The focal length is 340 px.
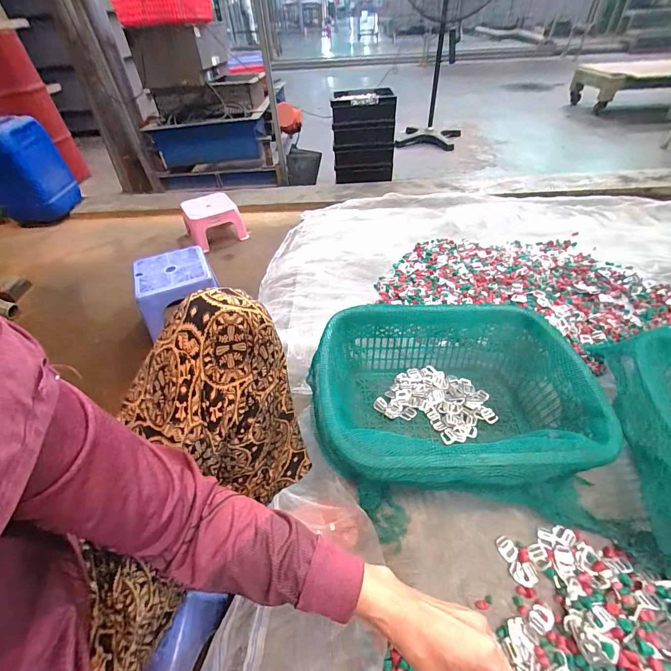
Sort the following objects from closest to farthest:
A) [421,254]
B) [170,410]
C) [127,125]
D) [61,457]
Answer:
[61,457] → [170,410] → [421,254] → [127,125]

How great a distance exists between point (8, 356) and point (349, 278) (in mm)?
956

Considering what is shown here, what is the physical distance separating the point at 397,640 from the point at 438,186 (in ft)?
7.072

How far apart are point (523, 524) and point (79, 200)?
230.1 centimetres

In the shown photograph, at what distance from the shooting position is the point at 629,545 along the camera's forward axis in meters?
0.539

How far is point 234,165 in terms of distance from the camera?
2.117 m

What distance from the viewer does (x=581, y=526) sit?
0.554 metres

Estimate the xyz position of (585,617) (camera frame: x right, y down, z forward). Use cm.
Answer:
(34.6, 39.1, 46.9)

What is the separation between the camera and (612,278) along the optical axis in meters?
1.068

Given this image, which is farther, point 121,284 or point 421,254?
point 121,284

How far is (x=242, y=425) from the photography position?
36.9cm

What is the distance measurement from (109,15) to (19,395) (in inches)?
86.75

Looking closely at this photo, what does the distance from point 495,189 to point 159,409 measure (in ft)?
7.691

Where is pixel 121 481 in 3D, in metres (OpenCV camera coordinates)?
(-0.149, 0.101, 0.235)

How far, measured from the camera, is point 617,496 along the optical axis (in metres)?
0.617

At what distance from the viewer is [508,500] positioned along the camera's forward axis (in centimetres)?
52.0

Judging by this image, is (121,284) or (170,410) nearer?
(170,410)

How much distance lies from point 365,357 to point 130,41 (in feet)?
6.455

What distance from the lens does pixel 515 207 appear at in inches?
58.98

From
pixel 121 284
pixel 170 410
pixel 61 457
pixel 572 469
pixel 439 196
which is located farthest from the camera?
pixel 439 196

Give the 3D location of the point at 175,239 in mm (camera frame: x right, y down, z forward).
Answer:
(-772, -461, 1631)

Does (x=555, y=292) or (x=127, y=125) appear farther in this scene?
(x=127, y=125)

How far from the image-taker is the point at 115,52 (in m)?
1.665
